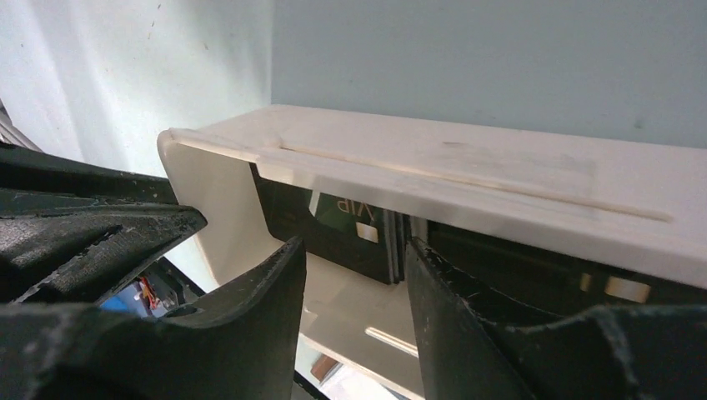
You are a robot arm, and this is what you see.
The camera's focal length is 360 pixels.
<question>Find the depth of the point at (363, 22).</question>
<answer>roughly 14.1 centimetres</answer>
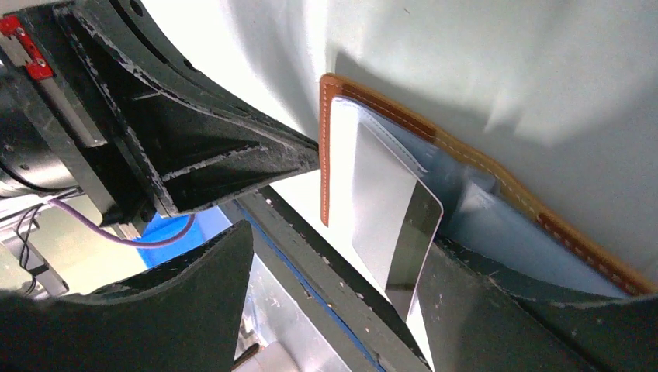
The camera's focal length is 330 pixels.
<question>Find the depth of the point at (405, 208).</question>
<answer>roughly 13.4 centimetres</answer>
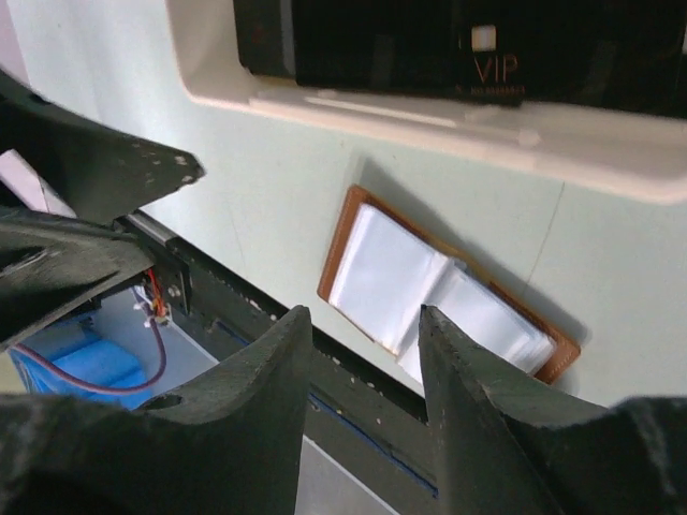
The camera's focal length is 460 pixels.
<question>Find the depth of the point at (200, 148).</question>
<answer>roughly 40.0 centimetres</answer>
